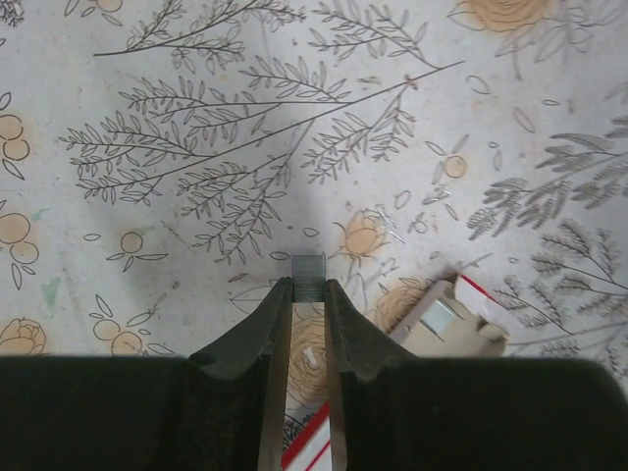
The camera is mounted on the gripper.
Operator: does the camera sit more than 0.3 metres from the spot at pixel (59,243)
(a) Yes
(b) No
Robot: (b) No
Operator: Seen from the camera, which is farther off, the spot at pixel (356,386) or the spot at pixel (527,189)?
(a) the spot at pixel (356,386)
(b) the spot at pixel (527,189)
Robot: (b) the spot at pixel (527,189)
Operator: The spot at pixel (347,367): more than 0.04 metres from the lens or not?
(a) No
(b) Yes
Robot: (b) Yes
